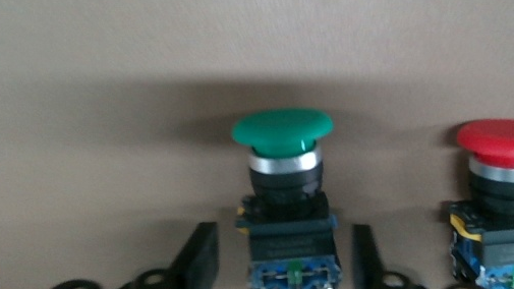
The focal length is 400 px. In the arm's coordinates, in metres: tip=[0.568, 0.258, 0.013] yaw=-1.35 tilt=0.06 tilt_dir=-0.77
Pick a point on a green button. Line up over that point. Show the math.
Green button: pixel (283, 208)
Going straight down, the gripper lands at: (286, 245)
Gap right in the picture: about -0.001 m
Gap up in the picture: about 0.018 m
Picture right, in the arm's axes = (cos(yaw), sin(yaw)) = (cos(-1.35), sin(-1.35)) = (0.219, -0.976)
Picture up, in the arm's axes = (-sin(yaw), cos(yaw)) = (0.976, 0.219)
Move = gap right * picture right + gap up * picture up = -0.001 * (0.219, -0.976) + 0.018 * (0.976, 0.219) = (0.017, 0.005) m
Target = tip + move = (0.568, 0.258) + (0.017, 0.005) = (0.585, 0.263) m
Distance to move = sqrt(0.017^2 + 0.005^2) = 0.018 m
Lined up already (within 0.02 m)? 0.018 < 0.02, so yes
